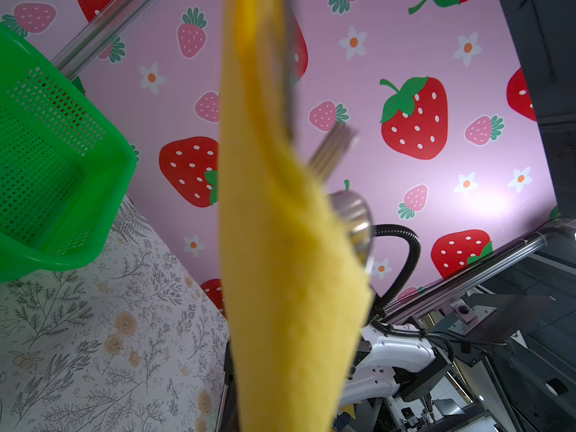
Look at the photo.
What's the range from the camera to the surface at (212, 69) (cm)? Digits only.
57.6
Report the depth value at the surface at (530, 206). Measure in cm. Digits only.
70.7
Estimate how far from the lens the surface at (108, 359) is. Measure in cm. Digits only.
31.9
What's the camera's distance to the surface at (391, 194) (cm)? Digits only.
67.7
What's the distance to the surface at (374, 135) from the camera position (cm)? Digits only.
63.5
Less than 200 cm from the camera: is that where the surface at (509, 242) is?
yes
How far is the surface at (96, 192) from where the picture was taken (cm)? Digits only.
40.7
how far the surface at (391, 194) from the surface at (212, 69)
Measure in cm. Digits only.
54.5
